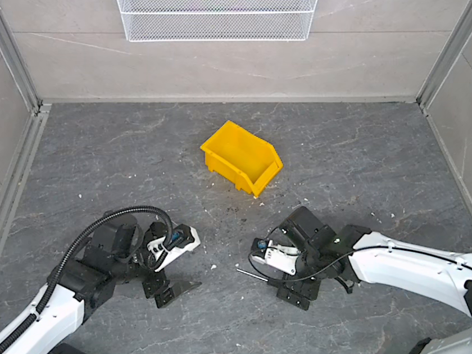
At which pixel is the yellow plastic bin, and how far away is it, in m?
(234, 153), 1.093 m
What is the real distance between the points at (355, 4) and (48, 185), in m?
0.904
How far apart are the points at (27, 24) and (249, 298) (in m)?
0.873
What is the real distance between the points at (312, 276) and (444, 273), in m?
0.281
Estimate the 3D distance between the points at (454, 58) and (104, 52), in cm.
96.5
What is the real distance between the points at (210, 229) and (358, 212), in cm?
36.3
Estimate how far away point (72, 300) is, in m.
0.555
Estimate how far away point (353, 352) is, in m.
0.797
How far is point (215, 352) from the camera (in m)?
0.796
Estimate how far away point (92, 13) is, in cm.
104.0
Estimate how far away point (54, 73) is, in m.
1.197
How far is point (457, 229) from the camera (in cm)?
97.2
